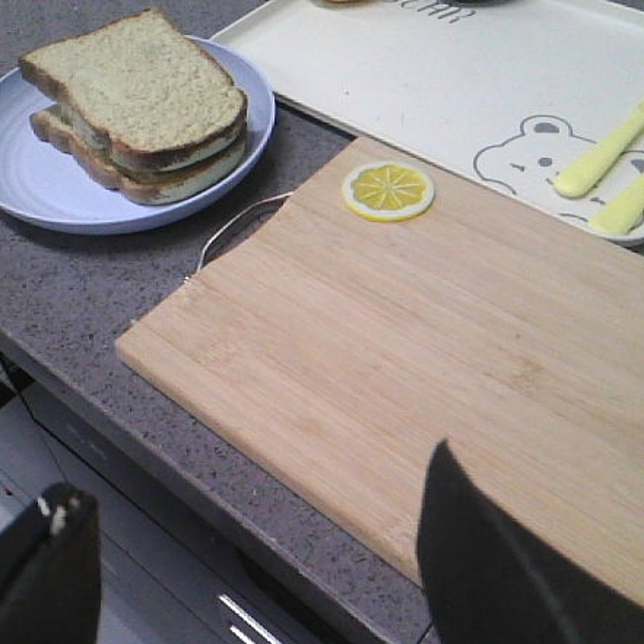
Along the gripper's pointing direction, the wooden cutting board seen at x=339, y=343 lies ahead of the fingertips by 26.7 cm.
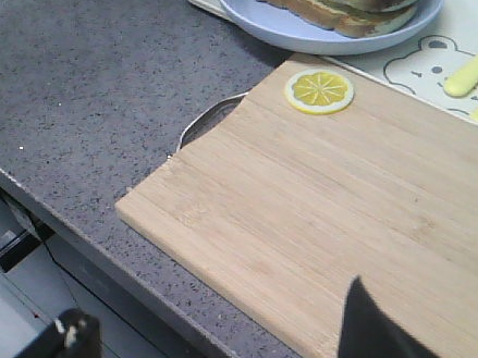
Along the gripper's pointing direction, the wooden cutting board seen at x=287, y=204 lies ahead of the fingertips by 26.8 cm.
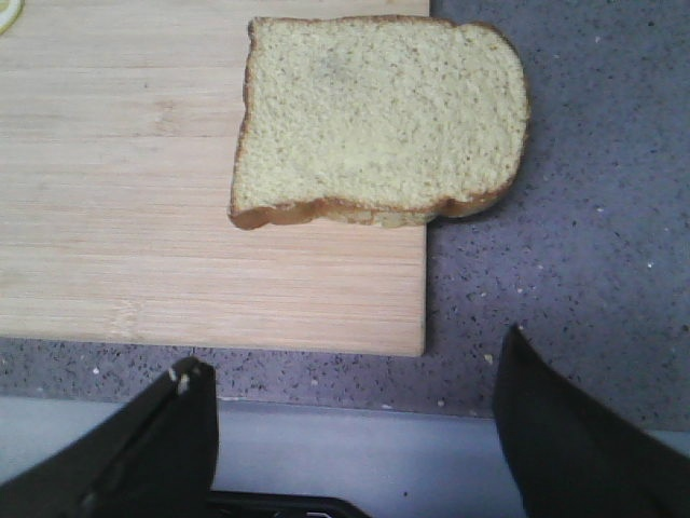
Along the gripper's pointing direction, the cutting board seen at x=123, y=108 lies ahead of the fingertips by 20.8 cm.
